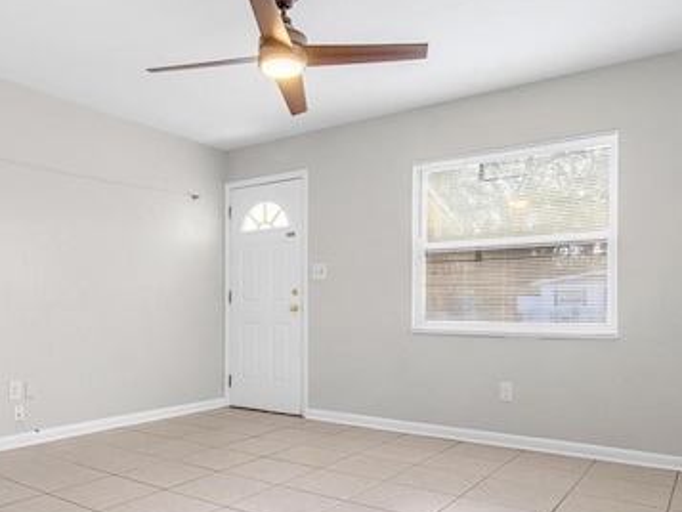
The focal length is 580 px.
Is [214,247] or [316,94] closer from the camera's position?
[316,94]

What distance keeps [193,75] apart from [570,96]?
2.53 m

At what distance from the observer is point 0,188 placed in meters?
3.80

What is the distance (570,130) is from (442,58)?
1044 mm

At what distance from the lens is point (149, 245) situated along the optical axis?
494 centimetres

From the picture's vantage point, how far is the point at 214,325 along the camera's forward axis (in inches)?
219

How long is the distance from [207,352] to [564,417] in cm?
310

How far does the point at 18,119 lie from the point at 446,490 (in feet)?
12.2

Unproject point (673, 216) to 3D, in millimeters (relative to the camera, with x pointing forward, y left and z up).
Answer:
(3893, -1981, 215)

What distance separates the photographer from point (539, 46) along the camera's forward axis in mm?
3809

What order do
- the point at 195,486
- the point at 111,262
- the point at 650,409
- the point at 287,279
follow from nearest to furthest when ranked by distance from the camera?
the point at 195,486 < the point at 650,409 < the point at 111,262 < the point at 287,279

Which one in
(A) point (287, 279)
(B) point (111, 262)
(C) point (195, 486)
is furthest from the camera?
(A) point (287, 279)

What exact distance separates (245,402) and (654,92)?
4.04m

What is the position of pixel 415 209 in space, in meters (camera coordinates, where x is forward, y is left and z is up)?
(4.80, -0.56, 0.35)

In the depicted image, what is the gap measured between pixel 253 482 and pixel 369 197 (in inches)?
103

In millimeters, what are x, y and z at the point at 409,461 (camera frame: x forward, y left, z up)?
(3777, -432, -1342)

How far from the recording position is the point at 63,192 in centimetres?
423

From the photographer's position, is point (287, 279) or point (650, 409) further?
point (287, 279)

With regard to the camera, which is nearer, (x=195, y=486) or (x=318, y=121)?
(x=195, y=486)

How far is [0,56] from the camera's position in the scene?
3519 mm

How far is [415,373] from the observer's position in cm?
465

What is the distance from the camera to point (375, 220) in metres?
4.95

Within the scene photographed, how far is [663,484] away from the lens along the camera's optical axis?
11.3 ft
